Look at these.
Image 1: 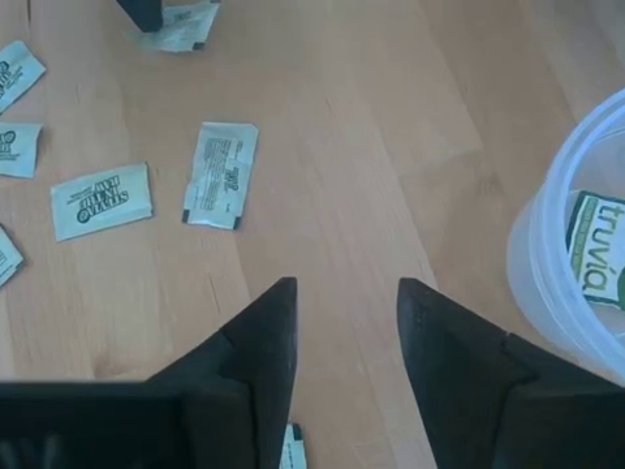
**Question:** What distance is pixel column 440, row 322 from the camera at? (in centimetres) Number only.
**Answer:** 8.0

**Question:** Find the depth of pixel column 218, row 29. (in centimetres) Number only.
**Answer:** 25.9

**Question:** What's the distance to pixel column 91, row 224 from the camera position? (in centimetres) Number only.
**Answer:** 24.2

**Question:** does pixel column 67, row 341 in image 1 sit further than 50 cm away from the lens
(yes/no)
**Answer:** No.

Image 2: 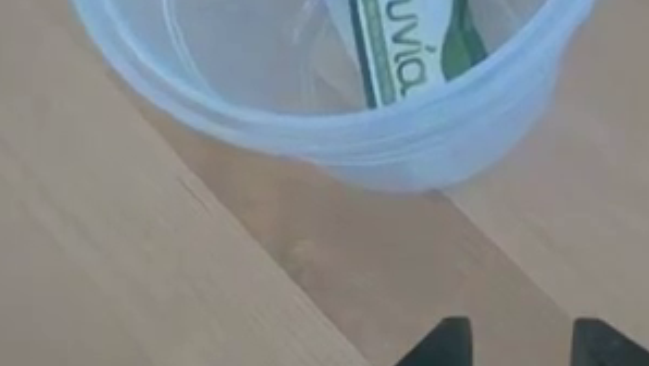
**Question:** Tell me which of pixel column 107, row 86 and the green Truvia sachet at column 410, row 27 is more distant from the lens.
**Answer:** pixel column 107, row 86

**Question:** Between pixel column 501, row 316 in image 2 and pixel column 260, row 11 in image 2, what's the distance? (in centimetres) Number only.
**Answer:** 11.2

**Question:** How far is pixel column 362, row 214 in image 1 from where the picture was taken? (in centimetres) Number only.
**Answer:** 22.5

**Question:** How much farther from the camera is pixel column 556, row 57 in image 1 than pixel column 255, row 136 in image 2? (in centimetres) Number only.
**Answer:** 9.9

